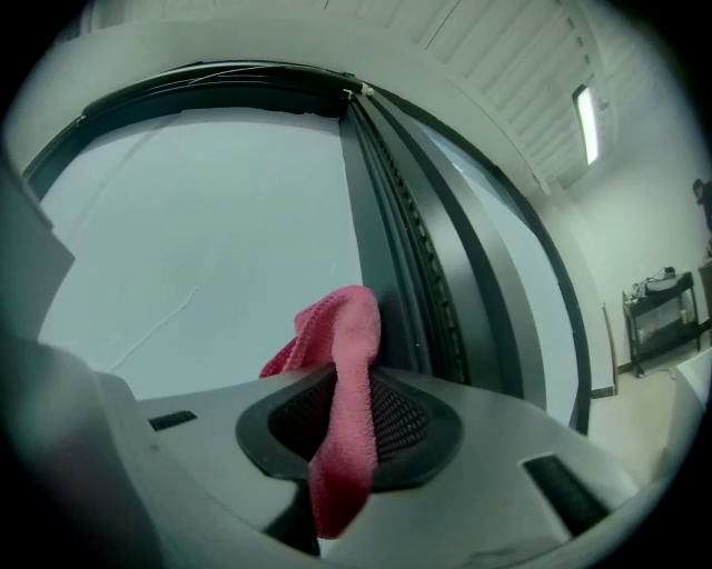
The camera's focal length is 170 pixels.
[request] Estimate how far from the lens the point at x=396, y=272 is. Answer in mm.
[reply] About 118 millimeters
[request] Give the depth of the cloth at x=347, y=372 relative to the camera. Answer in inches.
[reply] About 3.8 inches
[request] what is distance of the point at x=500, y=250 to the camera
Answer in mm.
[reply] About 116 millimeters
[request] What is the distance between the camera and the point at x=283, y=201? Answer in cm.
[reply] About 17.5 centimeters
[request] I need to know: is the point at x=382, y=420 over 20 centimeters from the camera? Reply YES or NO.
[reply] NO
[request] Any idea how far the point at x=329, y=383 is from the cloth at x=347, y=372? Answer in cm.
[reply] About 1.3 centimeters
